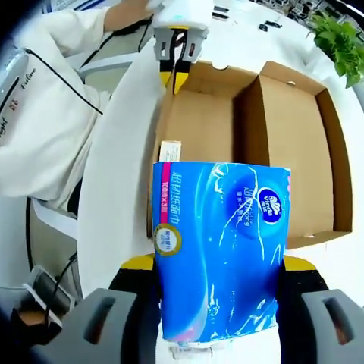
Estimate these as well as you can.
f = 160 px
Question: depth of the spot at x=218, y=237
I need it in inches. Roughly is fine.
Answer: 3 inches

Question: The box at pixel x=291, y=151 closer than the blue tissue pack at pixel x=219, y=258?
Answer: no

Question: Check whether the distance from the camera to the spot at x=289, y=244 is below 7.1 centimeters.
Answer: no

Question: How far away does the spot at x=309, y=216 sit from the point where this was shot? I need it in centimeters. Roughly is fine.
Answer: 18 centimeters

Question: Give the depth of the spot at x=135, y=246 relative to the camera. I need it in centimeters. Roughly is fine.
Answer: 25 centimeters

